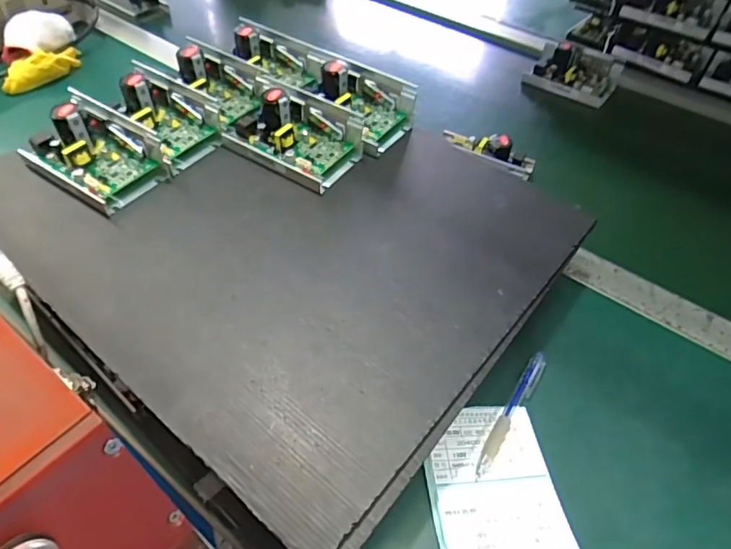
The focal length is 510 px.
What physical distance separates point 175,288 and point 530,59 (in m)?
0.723

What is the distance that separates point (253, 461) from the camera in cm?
33.3

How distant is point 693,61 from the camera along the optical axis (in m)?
0.807

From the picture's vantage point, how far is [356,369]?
38.1cm

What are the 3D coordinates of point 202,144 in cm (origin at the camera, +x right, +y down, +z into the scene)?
(-17.0, -13.6, 53.1)

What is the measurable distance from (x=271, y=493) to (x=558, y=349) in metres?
0.296

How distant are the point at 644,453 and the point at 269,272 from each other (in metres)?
0.349

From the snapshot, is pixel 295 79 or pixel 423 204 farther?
pixel 295 79

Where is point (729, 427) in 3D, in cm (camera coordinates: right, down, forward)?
(30.4, 12.8, 42.6)

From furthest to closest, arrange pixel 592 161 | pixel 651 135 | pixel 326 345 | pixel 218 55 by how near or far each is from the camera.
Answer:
pixel 592 161
pixel 651 135
pixel 218 55
pixel 326 345

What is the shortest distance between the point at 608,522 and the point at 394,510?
15.7cm

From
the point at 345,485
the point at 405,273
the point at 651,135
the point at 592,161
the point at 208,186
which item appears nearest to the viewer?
the point at 345,485

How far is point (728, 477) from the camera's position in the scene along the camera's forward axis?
405 mm

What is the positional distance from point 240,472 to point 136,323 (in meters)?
0.147

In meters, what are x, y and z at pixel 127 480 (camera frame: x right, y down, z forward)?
(-0.127, 0.109, 0.271)

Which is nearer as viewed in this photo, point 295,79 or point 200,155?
point 200,155

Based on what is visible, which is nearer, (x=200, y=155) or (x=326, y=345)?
(x=326, y=345)

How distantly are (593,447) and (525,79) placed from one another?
604mm

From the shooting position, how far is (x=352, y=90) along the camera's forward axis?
0.574 m

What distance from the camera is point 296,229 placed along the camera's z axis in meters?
0.468

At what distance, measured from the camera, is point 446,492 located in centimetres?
39.1

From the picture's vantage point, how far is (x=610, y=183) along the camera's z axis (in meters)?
1.212

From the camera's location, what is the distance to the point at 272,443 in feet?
1.124
